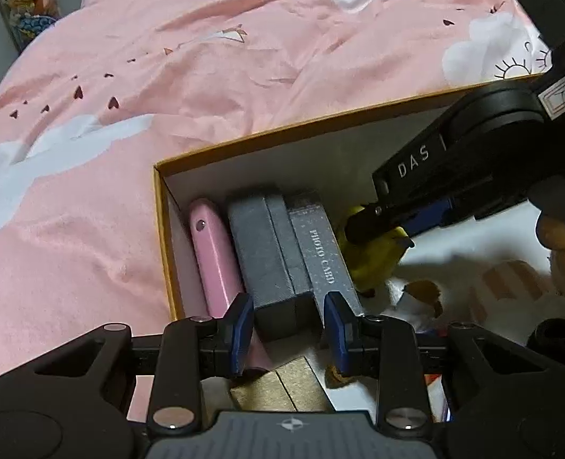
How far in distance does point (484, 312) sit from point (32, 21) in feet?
6.30

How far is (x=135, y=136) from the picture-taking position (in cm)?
28.2

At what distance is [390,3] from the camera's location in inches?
19.32

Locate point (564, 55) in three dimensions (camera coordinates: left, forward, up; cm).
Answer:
(-10.5, 10.9, 6.3)

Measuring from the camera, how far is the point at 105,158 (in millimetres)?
253

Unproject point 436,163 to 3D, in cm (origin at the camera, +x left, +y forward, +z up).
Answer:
(-6.0, 14.6, 2.5)

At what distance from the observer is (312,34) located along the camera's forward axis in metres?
0.39

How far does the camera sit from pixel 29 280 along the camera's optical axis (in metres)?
0.17

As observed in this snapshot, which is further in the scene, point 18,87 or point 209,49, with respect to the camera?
point 18,87

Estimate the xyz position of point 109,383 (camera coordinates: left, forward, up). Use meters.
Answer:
(0.037, 0.075, -0.033)

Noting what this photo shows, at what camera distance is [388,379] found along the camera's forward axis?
0.08 metres

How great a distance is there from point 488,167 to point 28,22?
1912mm

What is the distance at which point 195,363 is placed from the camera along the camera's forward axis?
0.275 ft

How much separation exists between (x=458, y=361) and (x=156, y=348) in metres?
0.08

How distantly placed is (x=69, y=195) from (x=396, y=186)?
0.19 metres

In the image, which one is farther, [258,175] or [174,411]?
[258,175]

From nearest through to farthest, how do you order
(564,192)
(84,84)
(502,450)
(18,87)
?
(502,450) → (564,192) → (84,84) → (18,87)

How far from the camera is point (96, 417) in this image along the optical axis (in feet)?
0.19

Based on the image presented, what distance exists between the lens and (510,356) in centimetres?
7.6

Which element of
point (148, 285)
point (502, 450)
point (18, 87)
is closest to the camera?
point (502, 450)

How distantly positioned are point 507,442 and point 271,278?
0.533 feet

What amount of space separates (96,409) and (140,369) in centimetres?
3.9

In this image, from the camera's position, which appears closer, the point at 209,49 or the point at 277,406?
the point at 277,406
